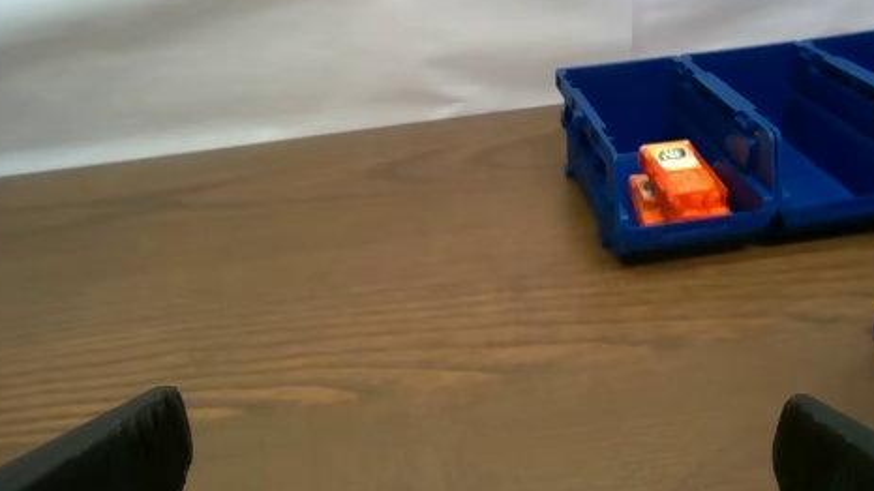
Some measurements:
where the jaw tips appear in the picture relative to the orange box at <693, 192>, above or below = below
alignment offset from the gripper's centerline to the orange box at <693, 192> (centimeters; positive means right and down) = [12.2, 8.8]
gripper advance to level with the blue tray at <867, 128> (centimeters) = 33.4
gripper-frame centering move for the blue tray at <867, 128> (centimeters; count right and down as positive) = [24.7, 6.1]
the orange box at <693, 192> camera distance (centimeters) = 38.0
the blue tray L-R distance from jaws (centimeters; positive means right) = 24.7
